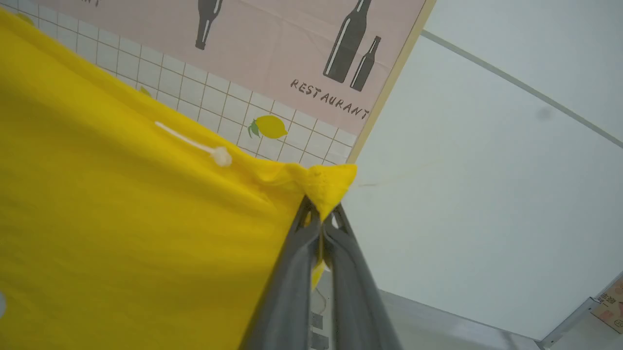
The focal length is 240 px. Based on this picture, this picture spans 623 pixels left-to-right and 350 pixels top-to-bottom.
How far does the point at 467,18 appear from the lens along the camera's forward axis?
0.56 meters

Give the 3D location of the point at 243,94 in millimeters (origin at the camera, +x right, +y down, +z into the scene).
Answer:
(-143, -170, 507)

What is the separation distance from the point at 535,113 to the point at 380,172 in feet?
1.47

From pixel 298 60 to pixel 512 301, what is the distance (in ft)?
3.77

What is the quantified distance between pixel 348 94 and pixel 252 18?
0.24m

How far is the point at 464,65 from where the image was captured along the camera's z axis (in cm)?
60.7

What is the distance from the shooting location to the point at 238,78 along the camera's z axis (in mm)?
496

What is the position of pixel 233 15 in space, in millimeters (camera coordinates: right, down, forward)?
(-149, -306, 453)

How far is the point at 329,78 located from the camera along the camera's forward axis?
48.8cm

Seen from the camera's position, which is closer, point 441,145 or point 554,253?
point 441,145

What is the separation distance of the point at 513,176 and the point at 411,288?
1.686ft

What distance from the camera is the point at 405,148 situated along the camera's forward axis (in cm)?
69.6

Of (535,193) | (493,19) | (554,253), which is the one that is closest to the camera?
(493,19)

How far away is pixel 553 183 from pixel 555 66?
1.130 feet

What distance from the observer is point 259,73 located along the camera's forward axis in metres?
0.49

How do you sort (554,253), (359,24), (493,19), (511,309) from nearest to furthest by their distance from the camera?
1. (359,24)
2. (493,19)
3. (554,253)
4. (511,309)

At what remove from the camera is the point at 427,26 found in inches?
22.47

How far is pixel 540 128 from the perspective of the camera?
653 millimetres

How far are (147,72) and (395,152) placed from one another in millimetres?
645

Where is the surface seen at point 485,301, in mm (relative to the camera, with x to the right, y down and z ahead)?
(665, 485, 901)

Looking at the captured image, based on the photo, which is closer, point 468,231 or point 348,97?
point 348,97

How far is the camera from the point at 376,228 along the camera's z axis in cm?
80.0

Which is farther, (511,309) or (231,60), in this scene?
(511,309)
